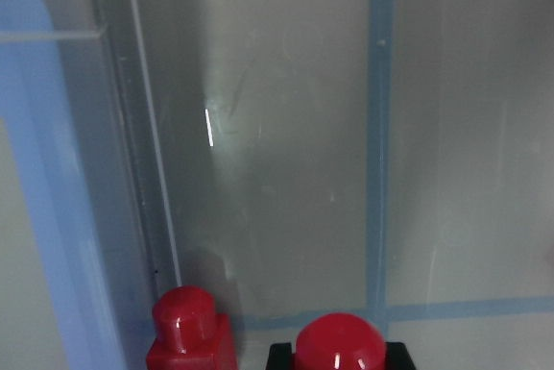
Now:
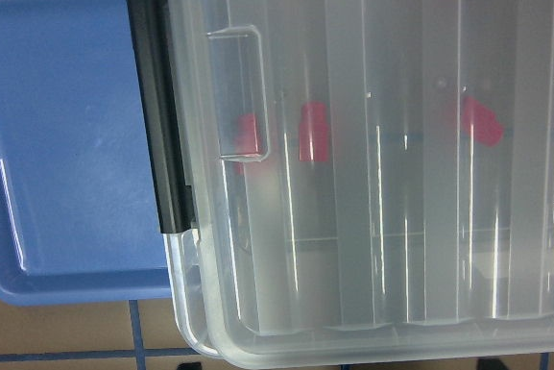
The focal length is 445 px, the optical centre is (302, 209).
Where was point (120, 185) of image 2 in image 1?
out of view
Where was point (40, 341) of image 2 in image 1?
out of view
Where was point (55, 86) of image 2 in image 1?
out of view
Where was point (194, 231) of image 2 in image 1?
out of view
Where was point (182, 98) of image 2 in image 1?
out of view
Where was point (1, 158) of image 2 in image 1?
out of view
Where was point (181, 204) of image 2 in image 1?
out of view
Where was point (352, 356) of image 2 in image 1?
out of view
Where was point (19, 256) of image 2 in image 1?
out of view
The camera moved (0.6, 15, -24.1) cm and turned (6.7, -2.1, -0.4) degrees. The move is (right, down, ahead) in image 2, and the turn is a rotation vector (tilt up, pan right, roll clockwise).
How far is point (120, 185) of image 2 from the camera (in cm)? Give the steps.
Same point in image 1: out of view, so can't triangulate
Depth by eye ≈ 46.7 cm
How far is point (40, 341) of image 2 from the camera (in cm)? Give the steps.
Same point in image 1: out of view, so can't triangulate
Depth by eye ≈ 51.0 cm
